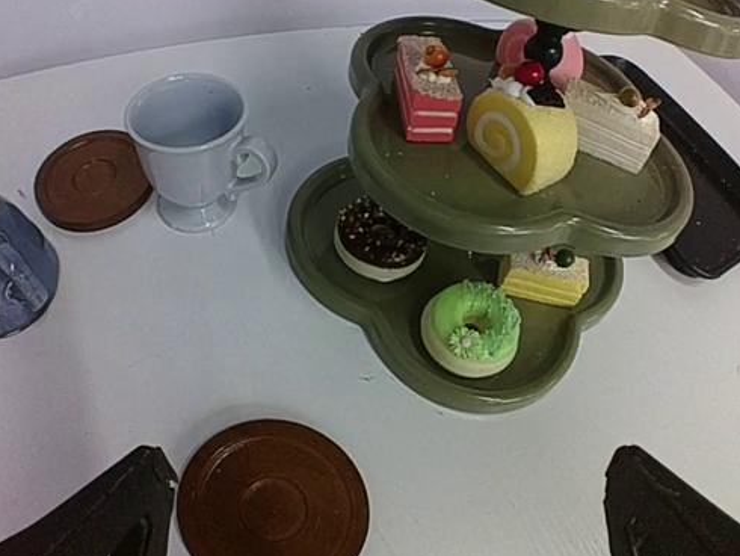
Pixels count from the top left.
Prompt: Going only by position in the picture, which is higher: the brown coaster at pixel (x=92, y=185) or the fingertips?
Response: the brown coaster at pixel (x=92, y=185)

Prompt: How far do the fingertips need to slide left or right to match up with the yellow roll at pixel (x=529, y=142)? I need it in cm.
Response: 6.9cm to the right

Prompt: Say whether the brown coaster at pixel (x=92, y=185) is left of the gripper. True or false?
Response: true

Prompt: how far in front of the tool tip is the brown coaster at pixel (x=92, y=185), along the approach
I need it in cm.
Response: approx. 29.2cm

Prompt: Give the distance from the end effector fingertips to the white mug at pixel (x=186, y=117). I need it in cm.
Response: approx. 33.0cm

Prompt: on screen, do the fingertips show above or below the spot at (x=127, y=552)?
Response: above

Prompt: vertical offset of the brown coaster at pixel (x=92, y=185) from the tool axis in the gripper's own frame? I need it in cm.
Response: 4.9cm down

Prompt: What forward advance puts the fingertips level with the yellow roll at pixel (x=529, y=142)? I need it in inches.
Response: approx. 7.1in

